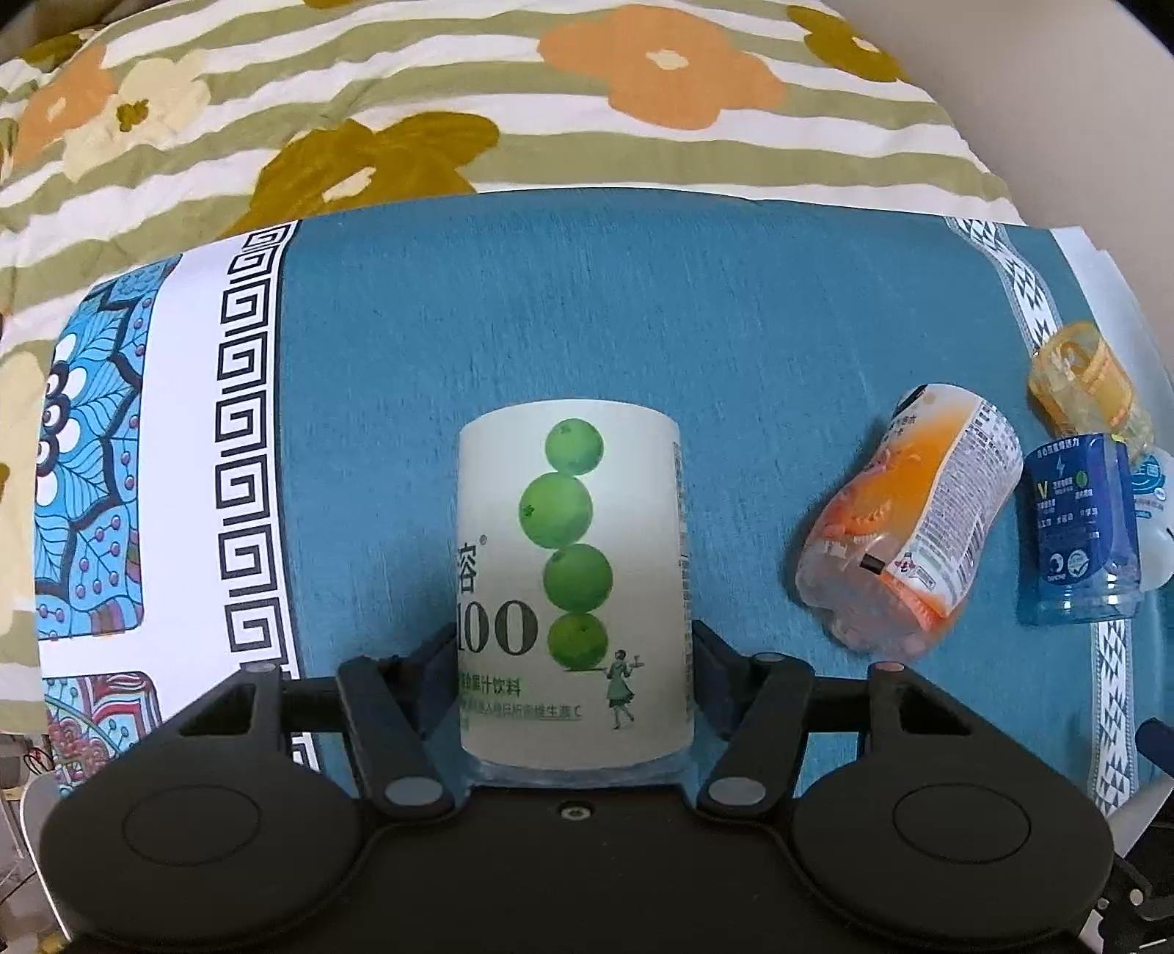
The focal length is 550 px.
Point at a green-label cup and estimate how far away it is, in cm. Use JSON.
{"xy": [572, 580], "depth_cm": 11.0}
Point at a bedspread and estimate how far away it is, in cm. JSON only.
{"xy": [514, 95], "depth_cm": 44.3}
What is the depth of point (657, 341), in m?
0.20
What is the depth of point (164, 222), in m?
0.37
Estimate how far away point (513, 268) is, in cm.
19.8
